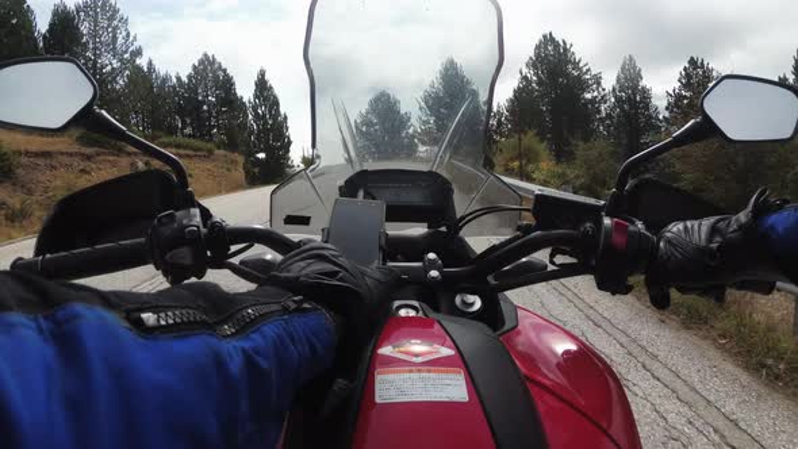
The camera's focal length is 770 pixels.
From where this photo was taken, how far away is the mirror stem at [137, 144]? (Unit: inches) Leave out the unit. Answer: 41.7
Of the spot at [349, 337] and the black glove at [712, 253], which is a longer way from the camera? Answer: black glove at [712, 253]
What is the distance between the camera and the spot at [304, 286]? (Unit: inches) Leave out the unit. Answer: 30.8
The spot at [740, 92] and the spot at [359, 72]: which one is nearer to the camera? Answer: spot at [740, 92]
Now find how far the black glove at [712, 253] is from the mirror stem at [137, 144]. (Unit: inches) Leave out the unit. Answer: 30.3
